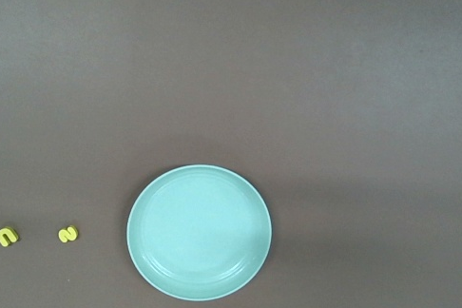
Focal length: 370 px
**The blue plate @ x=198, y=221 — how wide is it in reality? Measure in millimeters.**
197 mm

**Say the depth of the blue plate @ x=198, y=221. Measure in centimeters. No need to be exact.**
52 cm

